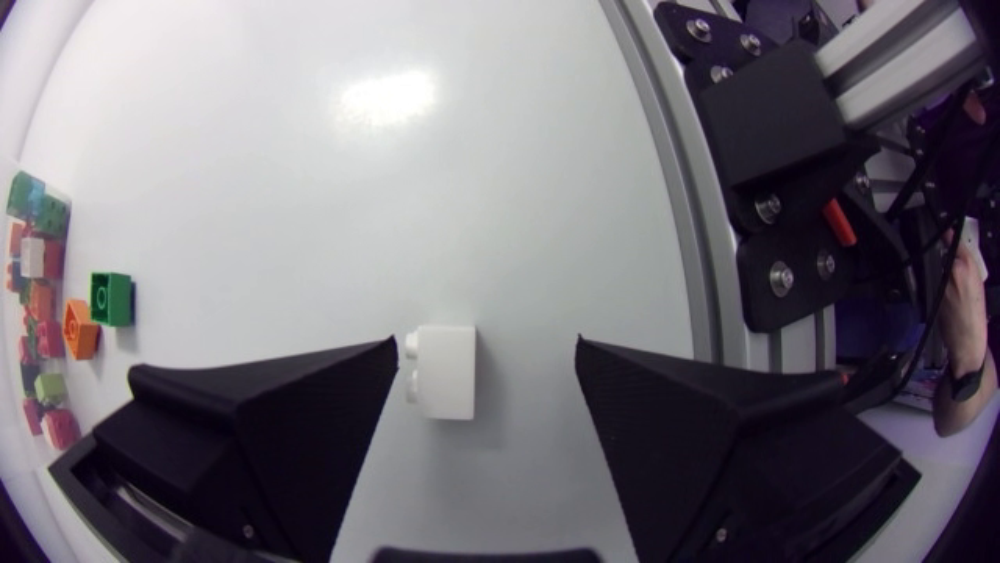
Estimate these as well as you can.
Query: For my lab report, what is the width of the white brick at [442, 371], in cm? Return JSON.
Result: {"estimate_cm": 2.1}
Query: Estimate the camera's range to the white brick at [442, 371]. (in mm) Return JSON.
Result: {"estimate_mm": 111}
